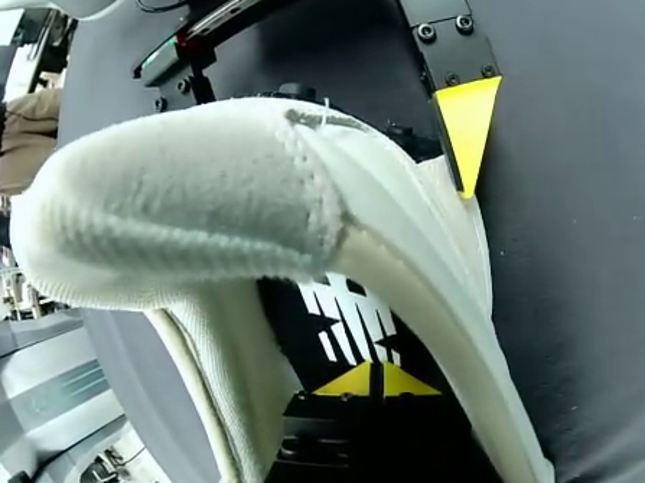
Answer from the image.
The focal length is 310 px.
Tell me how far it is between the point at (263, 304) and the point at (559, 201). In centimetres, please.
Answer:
11.8 centimetres.
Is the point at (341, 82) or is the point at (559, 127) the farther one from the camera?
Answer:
The point at (341, 82).
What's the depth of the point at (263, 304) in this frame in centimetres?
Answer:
9.9 centimetres.
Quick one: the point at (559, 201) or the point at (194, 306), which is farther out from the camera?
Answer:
The point at (559, 201).
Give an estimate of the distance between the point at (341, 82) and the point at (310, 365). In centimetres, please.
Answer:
11.9 centimetres.
